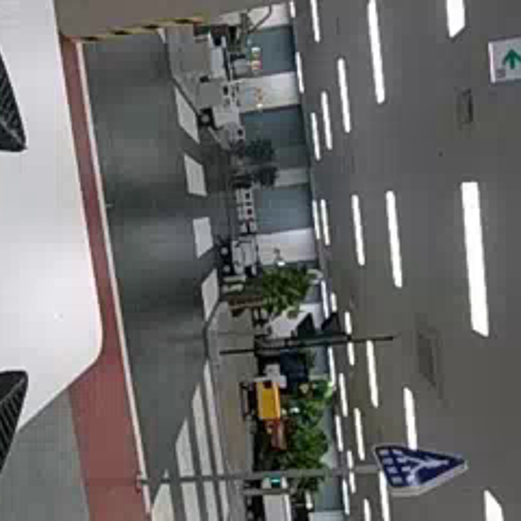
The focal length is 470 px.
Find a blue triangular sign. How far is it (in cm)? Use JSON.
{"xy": [420, 469], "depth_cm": 271.2}
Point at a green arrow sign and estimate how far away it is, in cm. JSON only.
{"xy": [511, 59], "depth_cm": 268.3}
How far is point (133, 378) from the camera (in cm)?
339.9
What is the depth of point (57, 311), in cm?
48.1
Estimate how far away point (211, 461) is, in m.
5.612
